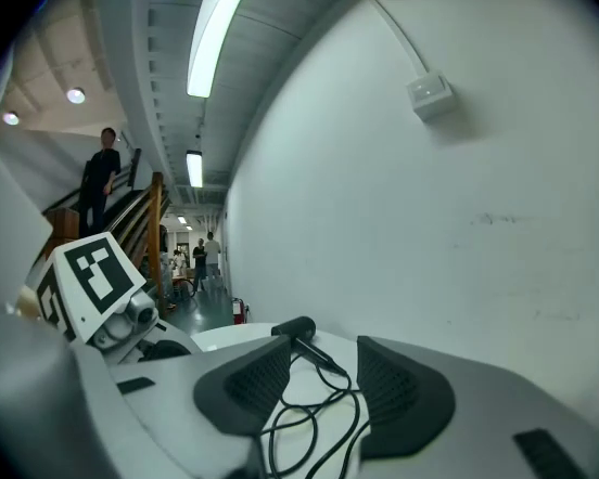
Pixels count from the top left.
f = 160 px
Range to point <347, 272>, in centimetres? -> 44.9 cm.
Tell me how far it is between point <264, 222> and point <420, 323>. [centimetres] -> 101.1 cm.
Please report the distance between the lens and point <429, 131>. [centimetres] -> 24.4 cm.
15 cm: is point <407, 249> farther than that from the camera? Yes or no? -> Yes.
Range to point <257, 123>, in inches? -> 56.5 in.
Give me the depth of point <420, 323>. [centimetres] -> 25.6 cm.
